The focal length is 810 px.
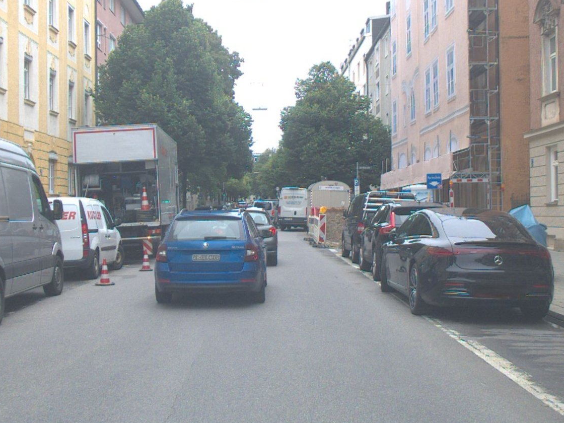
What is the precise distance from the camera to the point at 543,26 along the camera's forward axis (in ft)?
89.0

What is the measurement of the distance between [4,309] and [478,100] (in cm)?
2792

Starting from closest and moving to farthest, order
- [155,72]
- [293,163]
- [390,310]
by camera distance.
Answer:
[390,310], [155,72], [293,163]

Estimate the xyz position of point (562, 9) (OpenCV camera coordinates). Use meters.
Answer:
(8.70, -5.97, 25.48)

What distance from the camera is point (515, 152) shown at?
104ft

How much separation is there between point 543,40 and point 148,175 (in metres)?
13.8

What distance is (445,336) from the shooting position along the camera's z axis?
9.91m

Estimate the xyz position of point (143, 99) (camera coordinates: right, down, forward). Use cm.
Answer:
(-698, -535, 4064)

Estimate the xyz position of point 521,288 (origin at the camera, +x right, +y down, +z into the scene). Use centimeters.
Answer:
(316, 97, 1088)

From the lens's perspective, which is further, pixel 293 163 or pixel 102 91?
pixel 293 163

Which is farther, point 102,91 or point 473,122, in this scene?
point 102,91

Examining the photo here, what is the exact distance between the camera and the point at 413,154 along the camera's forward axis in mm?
39724

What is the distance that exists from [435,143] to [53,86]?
725 inches

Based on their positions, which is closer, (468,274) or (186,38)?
(468,274)

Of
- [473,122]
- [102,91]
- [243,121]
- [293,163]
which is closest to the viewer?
[473,122]

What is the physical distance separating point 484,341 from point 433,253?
193 cm

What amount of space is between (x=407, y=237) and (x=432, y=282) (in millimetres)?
2287

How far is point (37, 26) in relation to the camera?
35.3m

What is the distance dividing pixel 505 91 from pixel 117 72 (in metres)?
20.5

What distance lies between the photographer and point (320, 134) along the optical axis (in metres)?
56.8

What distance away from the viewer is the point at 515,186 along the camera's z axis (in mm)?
31825

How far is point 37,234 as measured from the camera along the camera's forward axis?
1288cm

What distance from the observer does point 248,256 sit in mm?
12085
